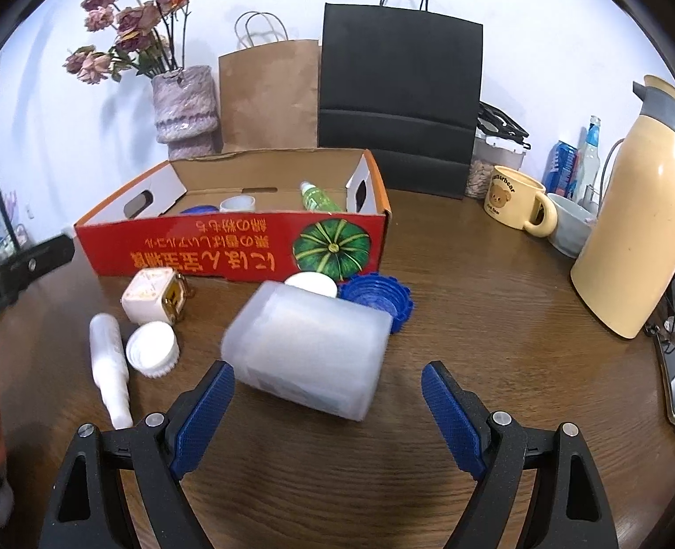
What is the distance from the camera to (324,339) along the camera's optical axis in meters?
0.14

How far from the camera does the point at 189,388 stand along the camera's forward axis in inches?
5.64

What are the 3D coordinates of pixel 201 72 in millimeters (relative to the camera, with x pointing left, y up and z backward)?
(240, 372, -344)

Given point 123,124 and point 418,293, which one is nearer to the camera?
point 418,293

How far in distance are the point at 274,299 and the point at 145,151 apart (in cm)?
67.8

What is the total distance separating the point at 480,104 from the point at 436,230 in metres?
0.26

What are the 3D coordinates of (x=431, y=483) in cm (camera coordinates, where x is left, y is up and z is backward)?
(-5.1, -10.9, -10.5)

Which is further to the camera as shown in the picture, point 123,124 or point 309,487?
point 123,124

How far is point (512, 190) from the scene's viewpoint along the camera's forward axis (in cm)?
32.5

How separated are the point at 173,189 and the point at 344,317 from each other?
37.7 centimetres

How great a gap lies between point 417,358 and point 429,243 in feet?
0.53

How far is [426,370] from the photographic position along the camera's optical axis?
0.11 meters

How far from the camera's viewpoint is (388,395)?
151 millimetres

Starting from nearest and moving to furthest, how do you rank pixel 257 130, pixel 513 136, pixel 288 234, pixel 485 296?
pixel 288 234, pixel 485 296, pixel 513 136, pixel 257 130

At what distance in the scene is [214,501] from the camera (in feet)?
0.30

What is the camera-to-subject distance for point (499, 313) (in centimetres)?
20.9

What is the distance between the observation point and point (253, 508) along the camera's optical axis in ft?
0.30

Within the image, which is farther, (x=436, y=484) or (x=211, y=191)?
(x=211, y=191)

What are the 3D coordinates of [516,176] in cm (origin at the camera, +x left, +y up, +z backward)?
(-30.2, 16.9, -36.4)

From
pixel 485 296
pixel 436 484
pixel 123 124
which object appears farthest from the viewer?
pixel 123 124

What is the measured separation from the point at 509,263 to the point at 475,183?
0.673 feet

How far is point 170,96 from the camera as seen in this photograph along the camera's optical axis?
335 millimetres

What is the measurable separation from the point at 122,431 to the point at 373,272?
0.19m
